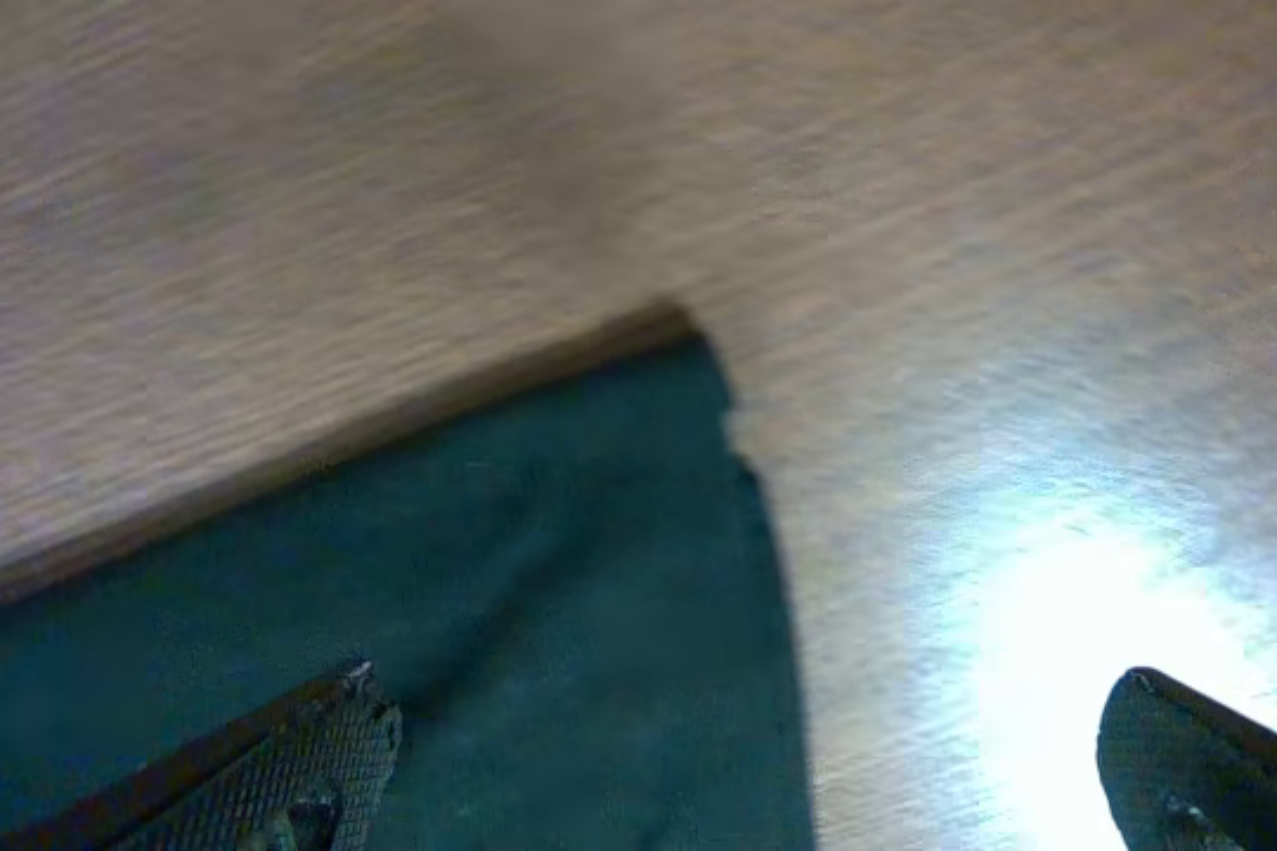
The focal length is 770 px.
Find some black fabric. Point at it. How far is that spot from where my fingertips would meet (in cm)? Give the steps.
Where the fingertips would meet: pixel (743, 704), depth ≈ 9.5 cm
Black fabric: pixel (528, 556), depth ≈ 18.7 cm
Forward = object depth − fingertip depth = 18.7 − 9.5 = 9.2 cm
Right of the fingertips ≈ -5.3 cm
Down from the fingertips ≈ -0.2 cm
Straight-line distance = √(forward² + right² + down²) = √(9.2² + (-5.3)² + (-0.2)²) = 10.6 cm
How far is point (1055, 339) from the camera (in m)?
0.184
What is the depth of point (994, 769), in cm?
21.1
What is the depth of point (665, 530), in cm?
18.8
